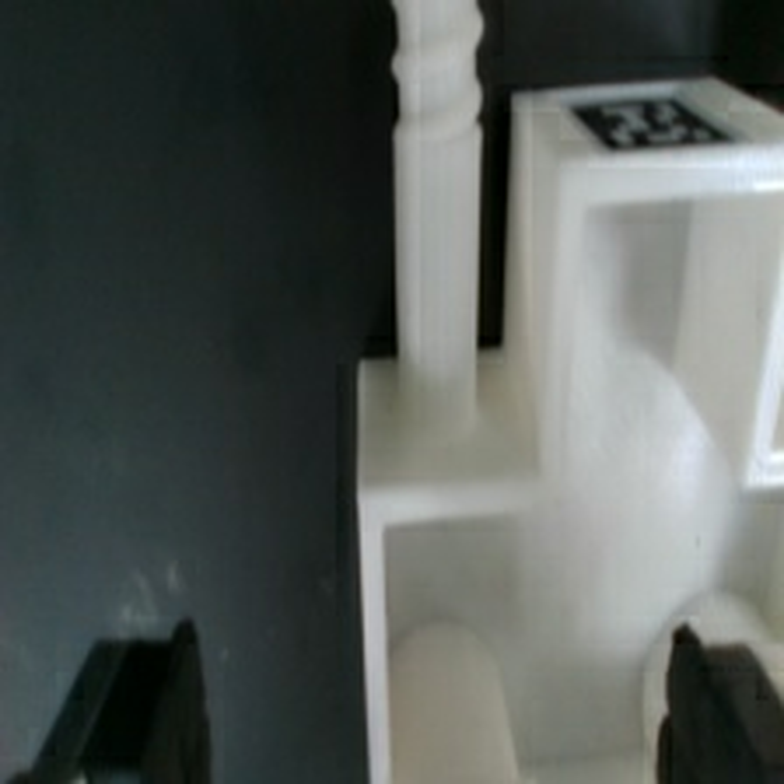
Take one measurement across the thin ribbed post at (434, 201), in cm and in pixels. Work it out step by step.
True size ~ 1.3 cm
Edge pixels: (397, 201), (477, 201)
Apparent size = 477 - 397 = 80 px
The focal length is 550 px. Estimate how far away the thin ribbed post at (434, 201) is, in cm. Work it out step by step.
Distance = focal length * true size / apparent size = 550 * 1.3 / 80 = 8.9 cm
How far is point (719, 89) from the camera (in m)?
0.103
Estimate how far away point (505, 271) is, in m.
0.114
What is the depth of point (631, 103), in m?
0.101
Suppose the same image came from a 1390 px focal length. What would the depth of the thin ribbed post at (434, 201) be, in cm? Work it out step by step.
Distance = focal length * true size / apparent size = 1390 * 1.3 / 80 = 22.6 cm
